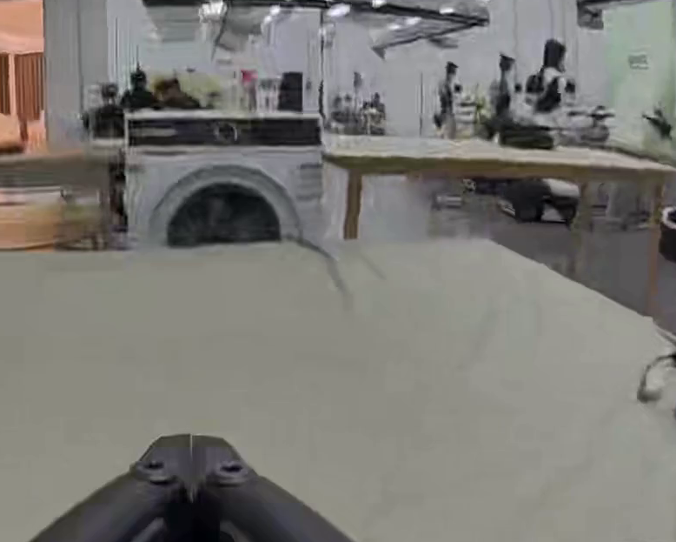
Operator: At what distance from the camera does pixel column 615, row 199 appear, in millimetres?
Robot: Approximately 4241 mm.
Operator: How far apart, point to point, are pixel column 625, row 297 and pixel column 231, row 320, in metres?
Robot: 2.688 m or so.
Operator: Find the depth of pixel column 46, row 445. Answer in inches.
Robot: I'd say 15.0 in.
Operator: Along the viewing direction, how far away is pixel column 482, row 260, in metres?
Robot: Approximately 1.051 m.
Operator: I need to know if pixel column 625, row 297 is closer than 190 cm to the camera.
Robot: Nope
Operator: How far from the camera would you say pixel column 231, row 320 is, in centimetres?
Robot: That's 68.9 cm.
